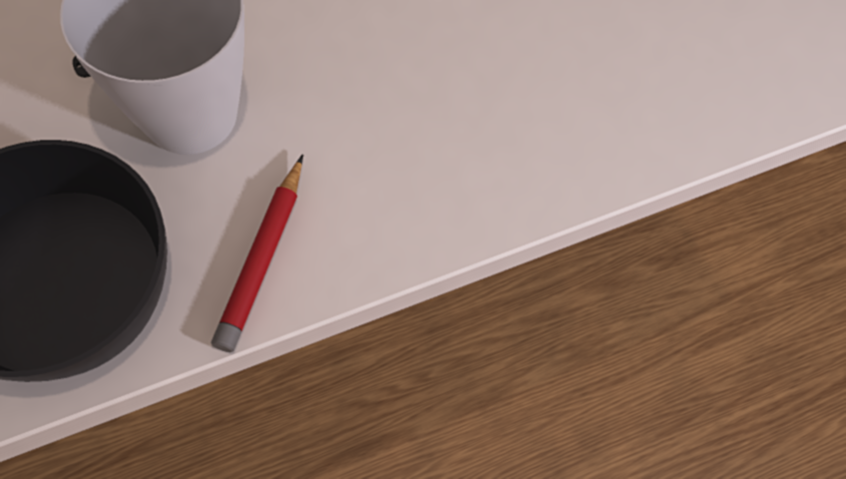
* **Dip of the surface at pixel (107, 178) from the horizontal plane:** 76 deg
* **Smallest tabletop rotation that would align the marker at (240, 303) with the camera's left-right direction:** 73 deg
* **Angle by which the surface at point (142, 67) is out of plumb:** 12 deg
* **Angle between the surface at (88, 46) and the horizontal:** 81 deg
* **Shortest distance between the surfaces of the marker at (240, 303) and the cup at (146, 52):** 48 mm
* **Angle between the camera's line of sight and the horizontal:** 66 deg
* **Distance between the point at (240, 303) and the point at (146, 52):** 179 mm
